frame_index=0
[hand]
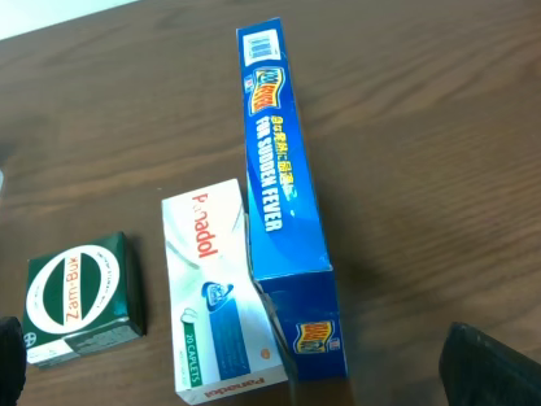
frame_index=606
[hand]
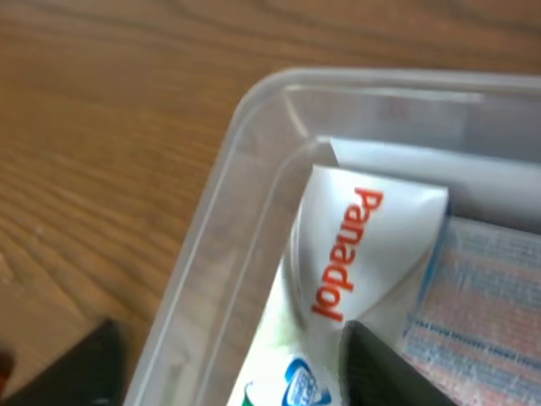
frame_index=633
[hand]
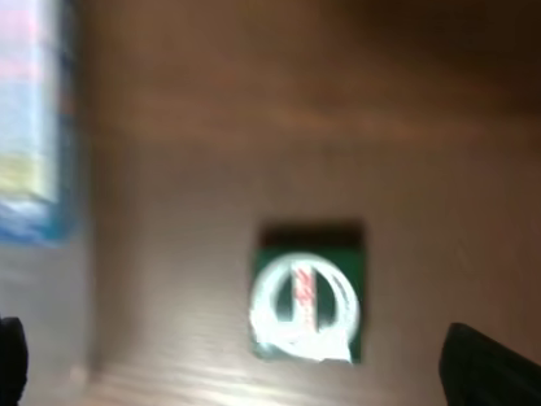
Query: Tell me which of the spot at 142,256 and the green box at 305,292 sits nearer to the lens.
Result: green box at 305,292
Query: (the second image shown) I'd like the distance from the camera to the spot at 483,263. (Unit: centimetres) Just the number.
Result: 14.7
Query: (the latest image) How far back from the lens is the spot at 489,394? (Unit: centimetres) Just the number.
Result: 8.1
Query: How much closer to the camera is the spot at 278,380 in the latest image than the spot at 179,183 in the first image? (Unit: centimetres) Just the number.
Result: 4.2
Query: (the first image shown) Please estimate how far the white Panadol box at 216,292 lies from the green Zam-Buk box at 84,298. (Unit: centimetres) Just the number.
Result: 7.5
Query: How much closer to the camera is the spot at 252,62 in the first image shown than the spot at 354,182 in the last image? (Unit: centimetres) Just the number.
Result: 4.3
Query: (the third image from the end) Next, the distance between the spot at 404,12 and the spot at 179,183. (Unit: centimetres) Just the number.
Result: 28.7
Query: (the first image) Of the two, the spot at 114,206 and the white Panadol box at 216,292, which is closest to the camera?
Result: white Panadol box at 216,292
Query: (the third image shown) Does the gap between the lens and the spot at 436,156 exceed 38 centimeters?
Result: no
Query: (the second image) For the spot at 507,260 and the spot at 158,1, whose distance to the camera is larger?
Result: spot at 158,1
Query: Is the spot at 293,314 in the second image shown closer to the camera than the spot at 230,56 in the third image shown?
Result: yes
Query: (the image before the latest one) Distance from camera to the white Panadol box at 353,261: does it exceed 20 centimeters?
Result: no
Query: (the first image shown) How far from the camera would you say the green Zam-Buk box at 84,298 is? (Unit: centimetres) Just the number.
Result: 22.4
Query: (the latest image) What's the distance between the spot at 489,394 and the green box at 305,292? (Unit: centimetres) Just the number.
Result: 15.6
